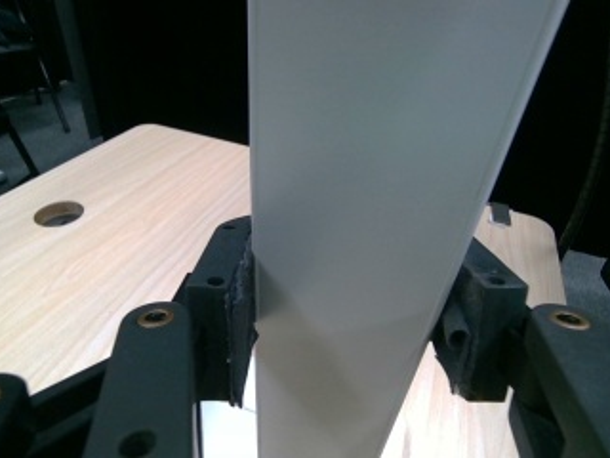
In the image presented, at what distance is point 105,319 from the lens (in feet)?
1.10

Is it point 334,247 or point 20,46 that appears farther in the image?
point 20,46

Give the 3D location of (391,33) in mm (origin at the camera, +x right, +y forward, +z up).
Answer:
(12, 59, 28)

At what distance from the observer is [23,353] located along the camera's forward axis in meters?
0.30

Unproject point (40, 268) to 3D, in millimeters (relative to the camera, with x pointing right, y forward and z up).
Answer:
(-244, 379, -36)

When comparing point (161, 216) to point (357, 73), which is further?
point (161, 216)

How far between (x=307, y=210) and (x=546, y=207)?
1.01 meters

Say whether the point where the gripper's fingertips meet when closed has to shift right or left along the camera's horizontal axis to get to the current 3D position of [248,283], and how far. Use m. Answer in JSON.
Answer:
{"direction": "left", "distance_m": 0.021}

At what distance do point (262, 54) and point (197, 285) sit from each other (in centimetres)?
4.1

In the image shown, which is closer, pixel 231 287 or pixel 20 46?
pixel 231 287

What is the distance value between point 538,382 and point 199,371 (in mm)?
59

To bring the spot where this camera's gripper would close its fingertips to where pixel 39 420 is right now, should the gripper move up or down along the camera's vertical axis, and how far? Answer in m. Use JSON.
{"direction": "down", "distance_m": 0.021}

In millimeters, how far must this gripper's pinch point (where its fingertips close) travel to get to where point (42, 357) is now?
292

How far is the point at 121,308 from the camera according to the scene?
34.7 cm

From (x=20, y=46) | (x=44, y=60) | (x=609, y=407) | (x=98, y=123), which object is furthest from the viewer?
(x=44, y=60)

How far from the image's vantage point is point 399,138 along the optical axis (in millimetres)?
68

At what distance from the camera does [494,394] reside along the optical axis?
8.1cm

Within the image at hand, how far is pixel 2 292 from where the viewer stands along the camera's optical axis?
0.35 metres

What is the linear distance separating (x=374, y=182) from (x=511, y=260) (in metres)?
0.42

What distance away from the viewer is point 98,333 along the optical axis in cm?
32.5

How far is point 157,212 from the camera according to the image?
46.0 cm

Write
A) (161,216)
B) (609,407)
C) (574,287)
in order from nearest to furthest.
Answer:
(609,407) → (161,216) → (574,287)

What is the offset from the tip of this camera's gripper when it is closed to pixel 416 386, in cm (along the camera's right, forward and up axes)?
(7.4, 19.3, -10.9)

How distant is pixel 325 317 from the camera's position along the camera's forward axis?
0.09m

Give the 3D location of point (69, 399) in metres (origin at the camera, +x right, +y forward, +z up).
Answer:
(-0.037, 0.064, -0.027)

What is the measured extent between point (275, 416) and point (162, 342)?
8.1 centimetres
